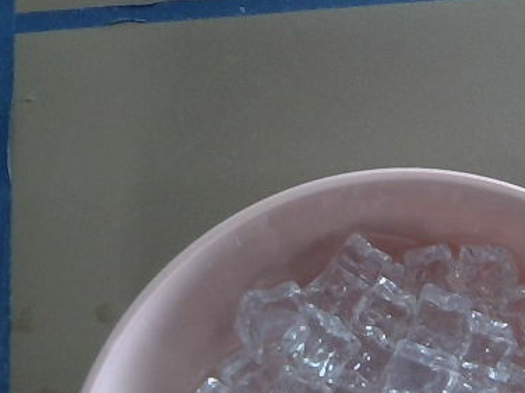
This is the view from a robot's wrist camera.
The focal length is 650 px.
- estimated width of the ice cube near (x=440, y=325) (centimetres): 2.0
